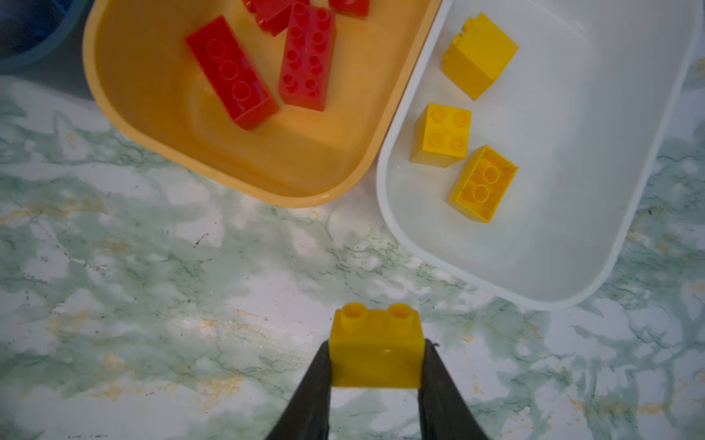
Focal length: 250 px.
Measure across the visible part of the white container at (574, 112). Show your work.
True size: about 16.3 cm
Opposite edges: (412, 75), (650, 167)
Size in the image = sqrt((650 - 412)^2 + (167 - 75)^2) = 255 px
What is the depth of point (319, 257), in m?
0.20
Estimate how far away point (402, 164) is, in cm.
20.6
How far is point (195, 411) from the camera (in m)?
0.20
